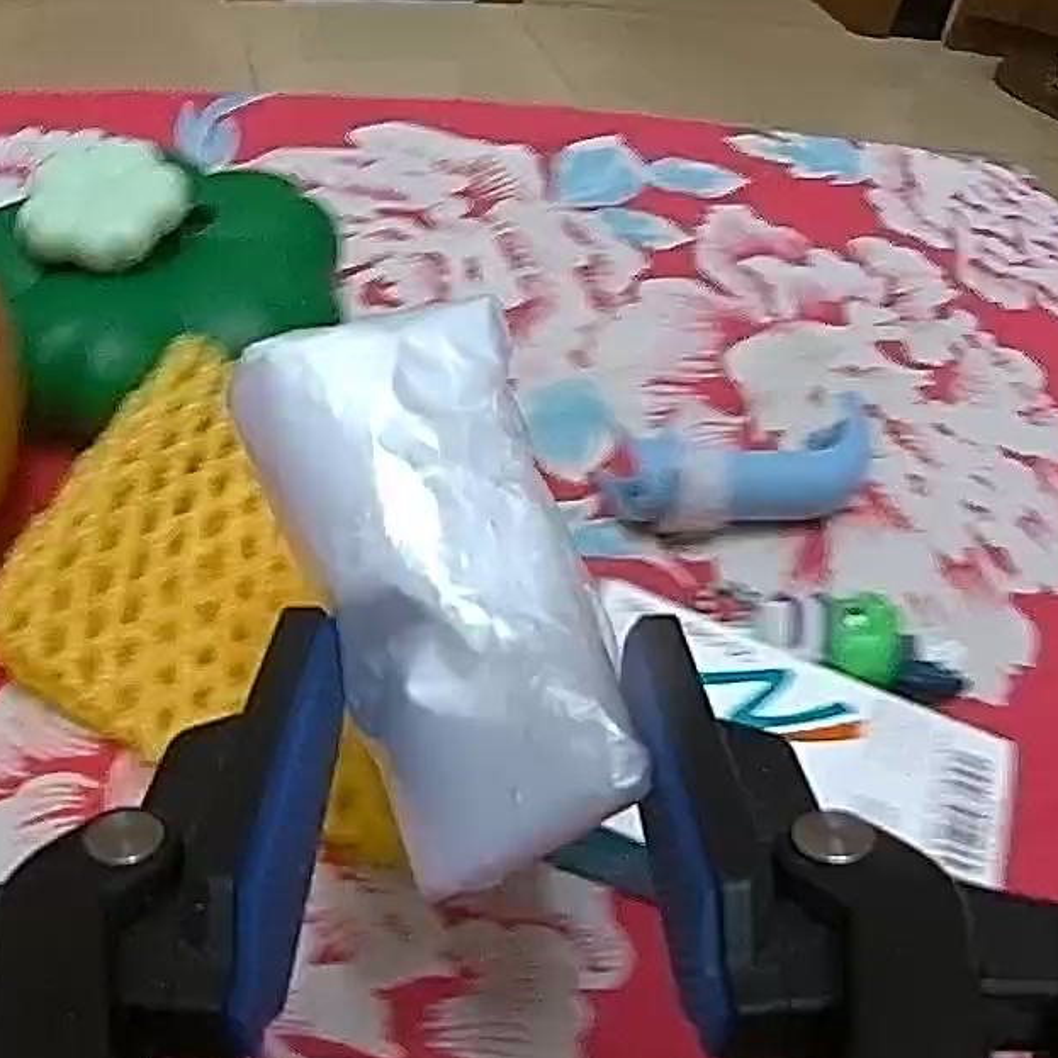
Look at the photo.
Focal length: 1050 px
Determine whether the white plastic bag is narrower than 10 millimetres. No
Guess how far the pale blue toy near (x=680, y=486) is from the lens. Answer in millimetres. 215 millimetres
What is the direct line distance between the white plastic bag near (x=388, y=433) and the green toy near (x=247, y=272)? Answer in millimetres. 120 millimetres
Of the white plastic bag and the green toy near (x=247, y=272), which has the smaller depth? The white plastic bag
